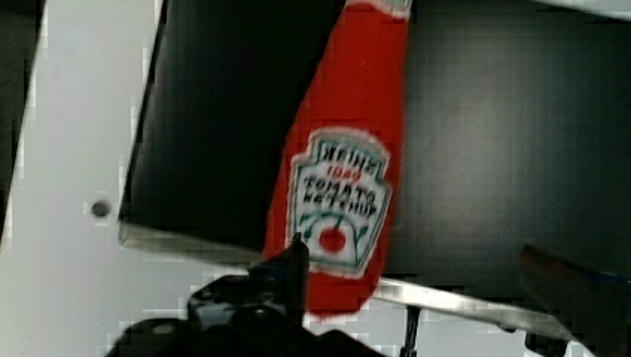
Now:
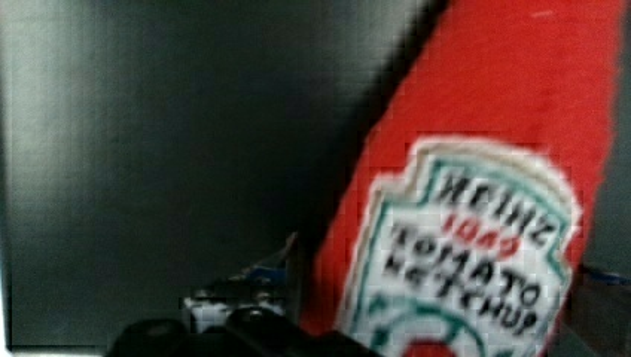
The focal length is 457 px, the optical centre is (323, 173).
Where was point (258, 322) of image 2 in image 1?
on the gripper
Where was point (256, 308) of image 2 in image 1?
on the gripper
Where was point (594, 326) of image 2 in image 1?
on the gripper
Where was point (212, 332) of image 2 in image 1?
on the gripper
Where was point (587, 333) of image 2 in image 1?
on the gripper
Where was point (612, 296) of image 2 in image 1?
on the gripper
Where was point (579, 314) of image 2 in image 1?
on the gripper
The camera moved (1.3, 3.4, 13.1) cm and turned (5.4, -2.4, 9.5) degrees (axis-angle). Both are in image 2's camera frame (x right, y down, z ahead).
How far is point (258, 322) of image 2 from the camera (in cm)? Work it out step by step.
Match in image 1: it moves with the camera, so can't triangulate
Estimated depth: about 9.7 cm
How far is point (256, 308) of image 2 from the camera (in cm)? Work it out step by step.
Match in image 1: it moves with the camera, so can't triangulate
Estimated depth: about 10.3 cm
